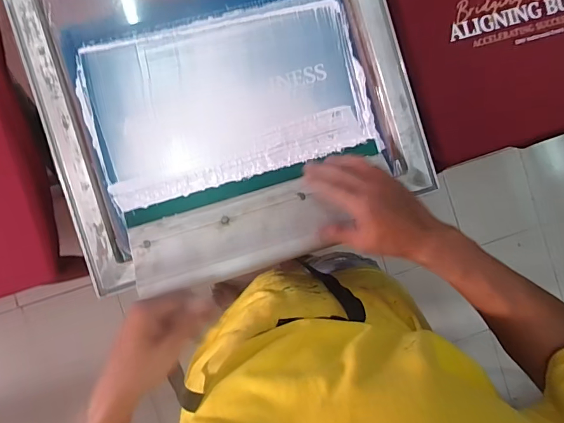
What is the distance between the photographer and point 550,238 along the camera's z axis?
1413mm

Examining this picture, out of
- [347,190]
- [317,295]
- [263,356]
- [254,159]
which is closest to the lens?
[263,356]

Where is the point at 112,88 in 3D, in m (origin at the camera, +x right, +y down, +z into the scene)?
(-0.226, -0.163, 0.528)

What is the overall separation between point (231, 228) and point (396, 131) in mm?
257

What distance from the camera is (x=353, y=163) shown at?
18.65 inches

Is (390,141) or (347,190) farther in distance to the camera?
(390,141)

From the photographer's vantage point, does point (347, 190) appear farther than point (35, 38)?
No

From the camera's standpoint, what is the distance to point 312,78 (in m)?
0.555

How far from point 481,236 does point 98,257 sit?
1.373 meters

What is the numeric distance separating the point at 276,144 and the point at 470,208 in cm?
114.3

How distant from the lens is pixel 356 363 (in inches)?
13.64

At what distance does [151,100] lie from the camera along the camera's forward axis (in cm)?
53.8

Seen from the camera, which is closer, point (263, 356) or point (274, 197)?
point (263, 356)

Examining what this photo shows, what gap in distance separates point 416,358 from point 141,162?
1.327 feet

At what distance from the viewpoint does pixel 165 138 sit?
0.540 metres

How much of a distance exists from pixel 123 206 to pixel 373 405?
388mm

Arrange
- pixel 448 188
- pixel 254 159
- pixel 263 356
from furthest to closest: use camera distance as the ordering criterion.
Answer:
pixel 448 188, pixel 254 159, pixel 263 356

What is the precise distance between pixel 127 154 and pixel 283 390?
1.188 ft

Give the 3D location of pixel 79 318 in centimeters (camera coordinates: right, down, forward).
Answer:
(-67.5, 35.7, 131.8)

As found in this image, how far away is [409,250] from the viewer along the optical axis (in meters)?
0.432

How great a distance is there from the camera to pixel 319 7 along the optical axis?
0.553 meters

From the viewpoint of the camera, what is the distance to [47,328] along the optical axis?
1.284 m

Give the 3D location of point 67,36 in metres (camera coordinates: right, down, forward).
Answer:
(-0.282, -0.230, 0.519)
